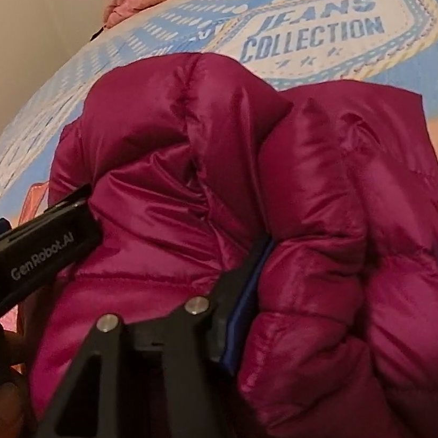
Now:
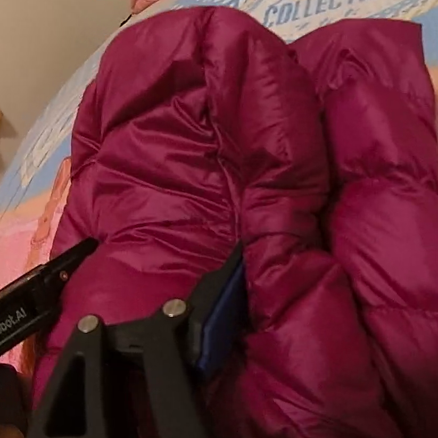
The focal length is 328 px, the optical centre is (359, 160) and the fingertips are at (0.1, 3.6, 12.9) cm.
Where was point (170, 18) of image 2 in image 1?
[152, 64]
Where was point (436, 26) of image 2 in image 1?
[424, 73]
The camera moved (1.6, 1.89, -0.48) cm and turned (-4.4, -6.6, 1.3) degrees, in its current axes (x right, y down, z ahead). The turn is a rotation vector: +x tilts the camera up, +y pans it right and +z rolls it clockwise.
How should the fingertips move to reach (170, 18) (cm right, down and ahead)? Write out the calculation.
Match in image 1: (152, 64)
Lens distortion: too large to triangulate
Depth: about 11.7 cm
Right of the camera: about -8.4 cm
Down from the camera: about -6.3 cm
Offset = (right, down, depth) - fingertips = (-8.4, -6.3, 11.7) - (0.1, 3.6, 12.9) = (-8.5, -9.9, -1.2) cm
Is that point where the fingertips would close? no
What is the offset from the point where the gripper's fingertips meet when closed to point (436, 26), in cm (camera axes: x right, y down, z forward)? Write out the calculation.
Match in image 1: (424, 73)
Lens distortion: too large to triangulate
Depth: about 24.2 cm
Right of the camera: about 6.2 cm
Down from the camera: about -10.8 cm
Offset = (right, down, depth) - fingertips = (6.2, -10.8, 24.2) - (0.1, 3.6, 12.9) = (6.1, -14.4, 11.3) cm
Is that point where the fingertips would close? no
